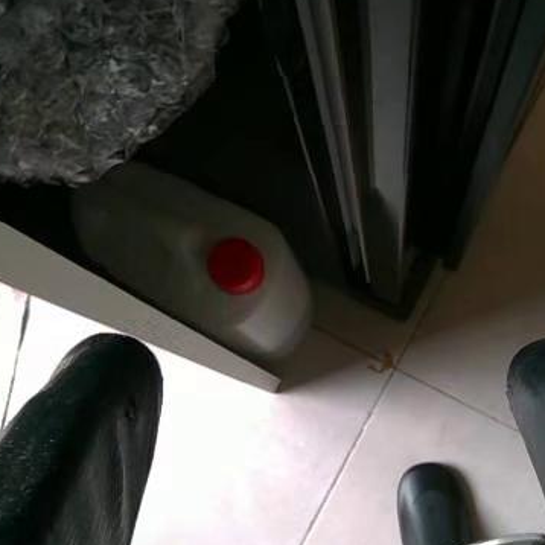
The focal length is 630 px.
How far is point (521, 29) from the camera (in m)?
0.261
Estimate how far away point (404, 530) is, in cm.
63.8
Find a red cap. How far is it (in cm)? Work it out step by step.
Position in the image: (235, 264)
Edges: (207, 266), (264, 266)
Span in pixels = 264 - 207 = 57 px
Real span ≈ 4.3 cm
Depth = focal length * real span / span in pixels = 630 * 4.3 / 57 = 47.5 cm
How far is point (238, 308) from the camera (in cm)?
48.6
